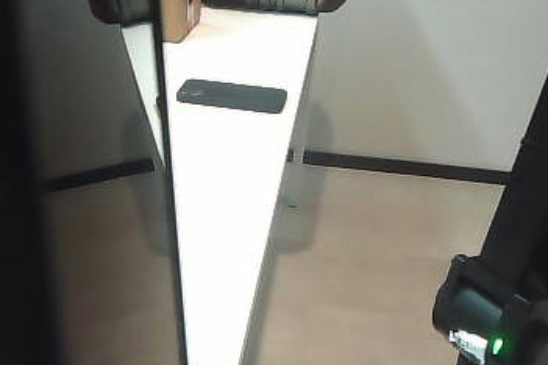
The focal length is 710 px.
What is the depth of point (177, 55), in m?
1.270
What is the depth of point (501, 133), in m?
2.236
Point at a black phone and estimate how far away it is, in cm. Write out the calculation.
Location: (197, 91)
Edge pixels: (180, 89), (284, 102)
Apparent size = √((284 - 180)² + (102 - 89)²) = 105 px
Physical size ≈ 16.3 cm
Distance from the camera = focal length · physical size / apparent size = 710 · 16.3 / 105 = 110.2 cm
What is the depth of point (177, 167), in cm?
89.3
